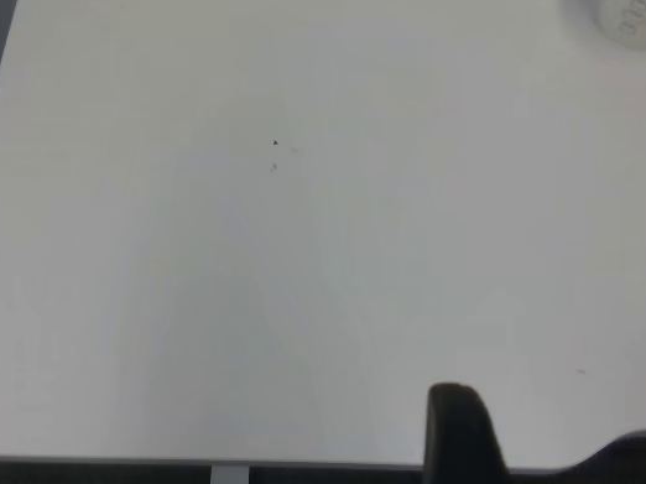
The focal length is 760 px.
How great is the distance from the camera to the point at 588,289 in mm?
506

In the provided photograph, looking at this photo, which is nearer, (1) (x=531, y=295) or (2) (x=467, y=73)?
(1) (x=531, y=295)

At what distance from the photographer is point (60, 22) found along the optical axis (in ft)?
1.99

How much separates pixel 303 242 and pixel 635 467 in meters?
1.06

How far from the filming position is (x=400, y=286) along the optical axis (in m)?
0.51

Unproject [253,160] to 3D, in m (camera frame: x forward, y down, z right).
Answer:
(0.550, -0.059, -0.051)

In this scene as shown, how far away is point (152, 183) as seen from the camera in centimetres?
54.0

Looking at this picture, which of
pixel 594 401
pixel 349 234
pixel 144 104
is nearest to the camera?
pixel 594 401

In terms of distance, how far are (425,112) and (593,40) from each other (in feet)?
0.49

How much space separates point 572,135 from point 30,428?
0.42 metres

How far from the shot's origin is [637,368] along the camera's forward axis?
48.1 centimetres

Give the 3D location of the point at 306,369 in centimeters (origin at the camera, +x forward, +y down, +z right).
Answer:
(47.8, 8.1, -1.1)

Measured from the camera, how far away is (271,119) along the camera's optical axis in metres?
0.57

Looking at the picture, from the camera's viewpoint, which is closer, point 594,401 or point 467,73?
point 594,401

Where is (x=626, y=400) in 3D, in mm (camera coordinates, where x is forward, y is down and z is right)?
(471, 98, 187)

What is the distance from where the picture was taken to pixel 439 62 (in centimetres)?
59.2

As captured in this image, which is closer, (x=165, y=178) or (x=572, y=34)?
(x=165, y=178)

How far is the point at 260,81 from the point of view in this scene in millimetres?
583

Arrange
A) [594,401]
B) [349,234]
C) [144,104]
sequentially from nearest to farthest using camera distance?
[594,401]
[349,234]
[144,104]

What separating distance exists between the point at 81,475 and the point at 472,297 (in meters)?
1.04

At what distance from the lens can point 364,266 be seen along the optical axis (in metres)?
0.51

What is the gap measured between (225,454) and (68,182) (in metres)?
0.23

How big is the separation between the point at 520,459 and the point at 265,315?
18.1 cm
